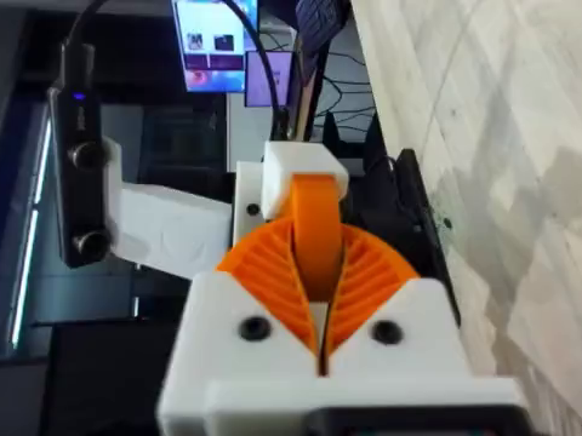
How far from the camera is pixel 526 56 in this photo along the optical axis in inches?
11.48

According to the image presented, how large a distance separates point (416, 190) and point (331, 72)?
2.549 metres

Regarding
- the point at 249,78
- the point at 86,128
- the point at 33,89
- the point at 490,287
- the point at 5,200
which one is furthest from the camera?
the point at 33,89

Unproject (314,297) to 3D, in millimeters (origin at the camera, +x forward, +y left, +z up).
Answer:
(178, -10, -32)

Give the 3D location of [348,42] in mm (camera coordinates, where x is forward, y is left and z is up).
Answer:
(2818, -371, 1128)

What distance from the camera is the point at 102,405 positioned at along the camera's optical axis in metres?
1.228

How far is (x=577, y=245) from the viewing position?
0.828 ft

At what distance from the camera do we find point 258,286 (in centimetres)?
16.3

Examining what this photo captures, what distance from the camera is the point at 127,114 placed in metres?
2.932

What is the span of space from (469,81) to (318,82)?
4.256 ft

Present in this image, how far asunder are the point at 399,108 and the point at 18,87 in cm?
286.6

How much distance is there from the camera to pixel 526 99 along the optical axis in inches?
11.53

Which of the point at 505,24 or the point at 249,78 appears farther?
the point at 249,78

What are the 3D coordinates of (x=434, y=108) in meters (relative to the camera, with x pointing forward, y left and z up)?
(0.430, -0.142, 0.109)

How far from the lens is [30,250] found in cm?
242.4

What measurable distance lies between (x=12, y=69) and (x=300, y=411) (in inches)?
116.85

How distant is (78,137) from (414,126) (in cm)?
33.3

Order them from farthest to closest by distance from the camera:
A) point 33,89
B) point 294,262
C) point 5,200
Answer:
1. point 33,89
2. point 5,200
3. point 294,262

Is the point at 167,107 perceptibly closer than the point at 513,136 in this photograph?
No

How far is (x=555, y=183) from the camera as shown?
268 mm

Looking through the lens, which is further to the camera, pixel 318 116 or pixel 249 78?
pixel 318 116

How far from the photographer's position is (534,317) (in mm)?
292

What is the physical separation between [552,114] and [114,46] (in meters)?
3.107
